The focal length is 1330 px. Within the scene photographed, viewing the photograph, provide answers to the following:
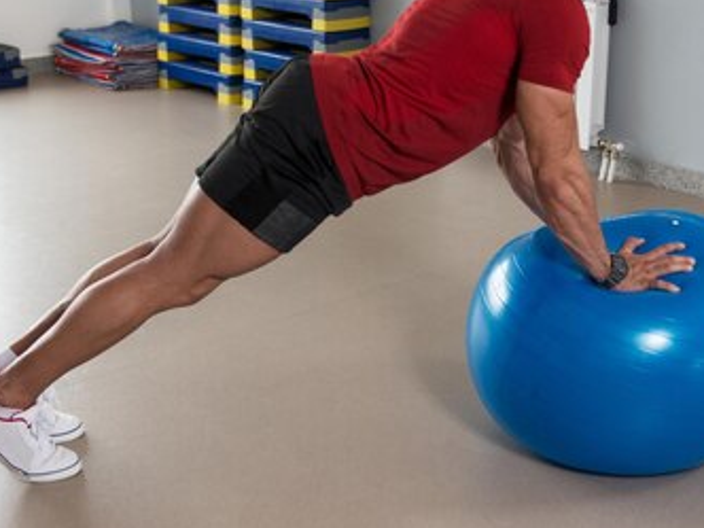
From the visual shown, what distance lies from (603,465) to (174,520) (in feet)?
2.84

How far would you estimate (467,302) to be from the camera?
12.4 ft

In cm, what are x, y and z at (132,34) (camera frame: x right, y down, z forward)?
(-115, -120, 706)

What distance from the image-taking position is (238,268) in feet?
8.38

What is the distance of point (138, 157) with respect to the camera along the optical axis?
544cm

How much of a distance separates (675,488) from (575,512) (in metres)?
0.24

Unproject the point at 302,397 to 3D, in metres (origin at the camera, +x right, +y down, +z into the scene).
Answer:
(-0.12, 0.32, 3.17)

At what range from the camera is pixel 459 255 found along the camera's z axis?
4.19 metres

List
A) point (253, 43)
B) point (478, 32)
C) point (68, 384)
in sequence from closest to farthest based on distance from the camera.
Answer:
1. point (478, 32)
2. point (68, 384)
3. point (253, 43)

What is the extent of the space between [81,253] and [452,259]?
1164mm

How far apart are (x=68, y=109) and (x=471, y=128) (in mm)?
4217

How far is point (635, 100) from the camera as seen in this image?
495cm

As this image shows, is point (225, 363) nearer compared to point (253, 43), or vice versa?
point (225, 363)

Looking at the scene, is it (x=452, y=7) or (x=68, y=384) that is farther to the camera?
(x=68, y=384)

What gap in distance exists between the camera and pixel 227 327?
11.8 feet

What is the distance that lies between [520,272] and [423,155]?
0.35 meters

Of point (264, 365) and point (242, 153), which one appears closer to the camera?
point (242, 153)

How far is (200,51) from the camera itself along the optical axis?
663cm

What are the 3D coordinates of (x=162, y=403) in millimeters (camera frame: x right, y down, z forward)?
(-444, 328, 3148)

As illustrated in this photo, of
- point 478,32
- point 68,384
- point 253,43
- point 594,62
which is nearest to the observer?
point 478,32

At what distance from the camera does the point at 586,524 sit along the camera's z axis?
8.47ft

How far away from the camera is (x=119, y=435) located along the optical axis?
2.99 m

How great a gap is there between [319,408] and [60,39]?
4.69 meters
